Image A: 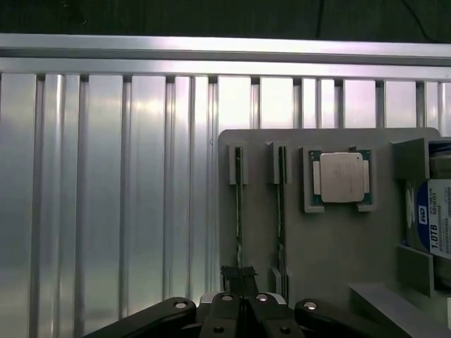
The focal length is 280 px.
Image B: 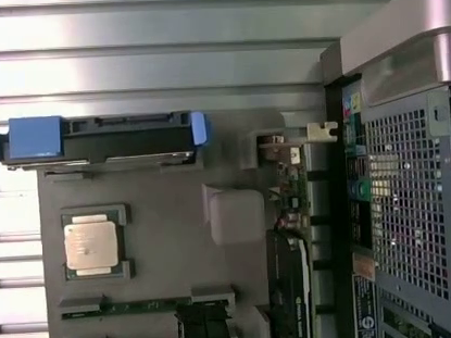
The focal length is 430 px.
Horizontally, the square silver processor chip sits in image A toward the right.
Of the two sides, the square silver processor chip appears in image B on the left.
